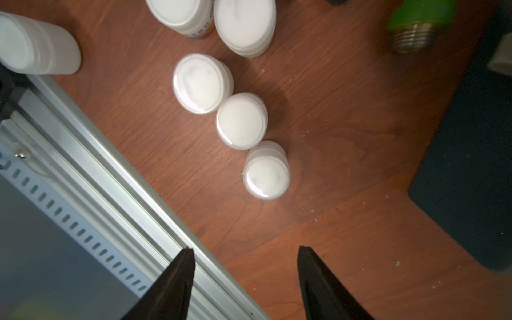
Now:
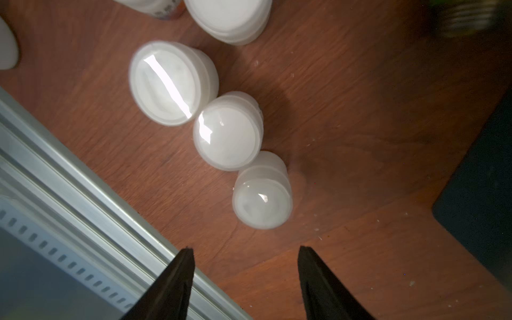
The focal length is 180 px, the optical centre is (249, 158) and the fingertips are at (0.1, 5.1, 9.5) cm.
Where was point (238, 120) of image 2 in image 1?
[249, 110]
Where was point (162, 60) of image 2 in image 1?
[198, 66]
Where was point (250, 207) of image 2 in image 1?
[257, 180]
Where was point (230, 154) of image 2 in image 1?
[242, 135]
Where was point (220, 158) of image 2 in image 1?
[235, 139]
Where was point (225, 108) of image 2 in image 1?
[240, 101]
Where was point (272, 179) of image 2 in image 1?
[274, 157]
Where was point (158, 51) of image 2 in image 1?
[195, 60]
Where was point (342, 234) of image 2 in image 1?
[333, 215]
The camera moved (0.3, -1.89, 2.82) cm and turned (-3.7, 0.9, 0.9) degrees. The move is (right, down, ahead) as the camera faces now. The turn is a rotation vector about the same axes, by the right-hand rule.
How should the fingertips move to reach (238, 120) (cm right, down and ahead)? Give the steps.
In image 1: (249, 110)
Lens distortion: small, but non-square pixels can throw off triangulation
Depth: about 8.1 cm
Right of the camera = (x - centre x) * depth / focal length = (238 - 249) * 8.1 / 180 = -0.5 cm
Down from the camera = (y - centre y) * depth / focal length = (120 - 158) * 8.1 / 180 = -1.7 cm
Offset = (right, down, depth) - fingertips = (-0.5, -1.7, 8.1) - (0.1, 5.1, 9.5) = (-0.6, -6.8, -1.4) cm
Between the fingers? no
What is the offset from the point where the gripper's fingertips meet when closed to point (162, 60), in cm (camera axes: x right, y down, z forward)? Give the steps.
In image 1: (198, 66)
Lens distortion: small
Corrected for the turn = (198, 66) rotated by (3.7, -0.9, -0.9) degrees = (191, 51)
Disparity in x = 191 - 162 = 29 px
Pixels from centre = 191 - 249 = -58 px
Depth = (focal length * move right - pixels from centre * move ahead) / disparity = (180 * 0.3 - (-58) * 2.82) / 29 = (54 - (-163.56)) / 29 = 217.56 / 29 = 7.5 cm
Right of the camera: about -3.6 cm
Down from the camera: about -3.8 cm
Offset = (right, down, depth) - fingertips = (-3.6, -3.8, 7.5) - (0.1, 5.1, 9.5) = (-3.7, -8.9, -2.0) cm
Between the fingers? no
